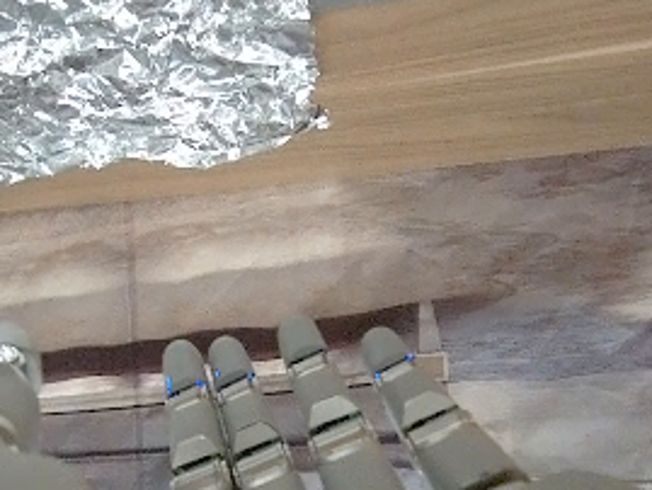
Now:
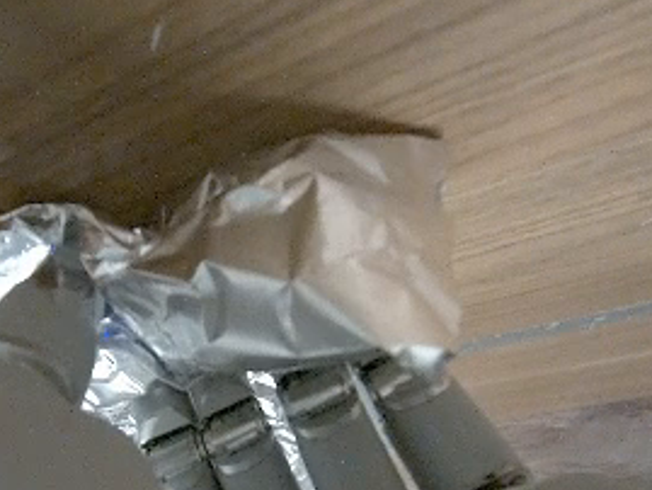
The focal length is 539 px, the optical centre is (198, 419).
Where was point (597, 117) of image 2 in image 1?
out of view
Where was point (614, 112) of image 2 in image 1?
out of view
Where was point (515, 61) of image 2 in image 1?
out of view
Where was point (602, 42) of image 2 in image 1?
out of view
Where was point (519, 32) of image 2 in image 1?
out of view
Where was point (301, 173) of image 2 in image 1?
out of view
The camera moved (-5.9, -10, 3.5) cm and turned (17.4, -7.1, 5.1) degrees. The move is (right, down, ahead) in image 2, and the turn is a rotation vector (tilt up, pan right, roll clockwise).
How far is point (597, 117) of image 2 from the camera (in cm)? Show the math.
Same point in image 1: out of view, so can't triangulate
Depth by eye ≈ 11.9 cm
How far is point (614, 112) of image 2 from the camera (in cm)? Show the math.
Same point in image 1: out of view, so can't triangulate
Depth by eye ≈ 11.8 cm
